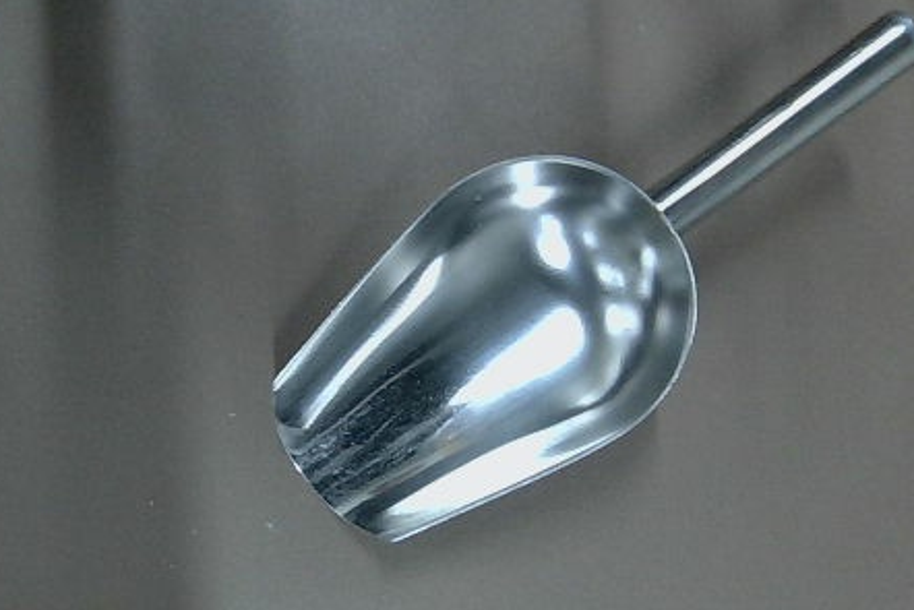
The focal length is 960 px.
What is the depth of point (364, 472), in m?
0.34
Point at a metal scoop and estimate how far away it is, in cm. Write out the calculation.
Position in the image: (503, 350)
Opposite edges: (560, 158), (673, 383)
Size in the image = √((673 - 560)² + (383 - 158)²) = 252 px
Physical size ≈ 8.3 cm
Distance = focal length · physical size / size in the image = 960 · 8.3 / 252 = 31.6 cm
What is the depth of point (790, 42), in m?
0.35
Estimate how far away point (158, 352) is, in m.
0.35
